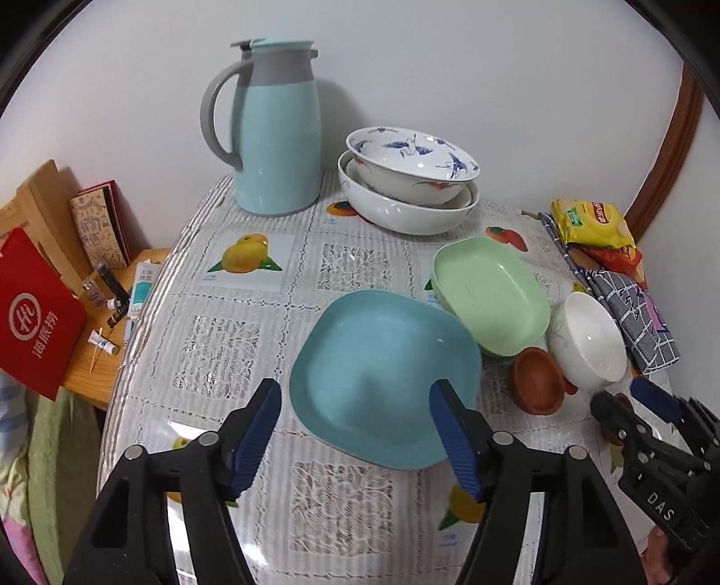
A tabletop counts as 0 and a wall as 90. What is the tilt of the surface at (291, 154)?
88 degrees.
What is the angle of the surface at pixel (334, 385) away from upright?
86 degrees.
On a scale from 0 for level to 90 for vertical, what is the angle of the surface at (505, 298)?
4 degrees.
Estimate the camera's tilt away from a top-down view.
39 degrees.
